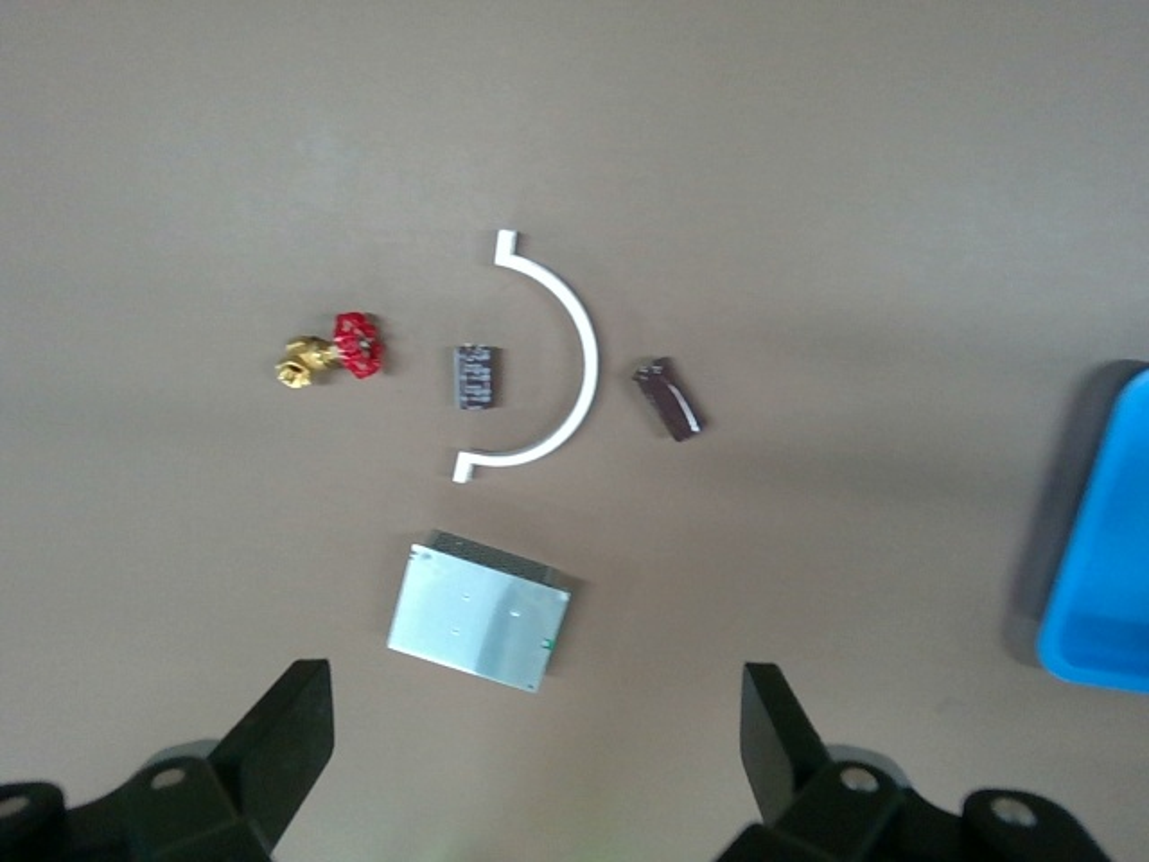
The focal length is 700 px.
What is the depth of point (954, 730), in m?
0.613
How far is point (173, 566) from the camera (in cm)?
61.0
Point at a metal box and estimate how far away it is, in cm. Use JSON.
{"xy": [483, 615], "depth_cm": 56.6}
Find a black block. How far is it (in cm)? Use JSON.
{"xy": [478, 376], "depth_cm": 53.4}
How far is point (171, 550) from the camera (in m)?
0.606
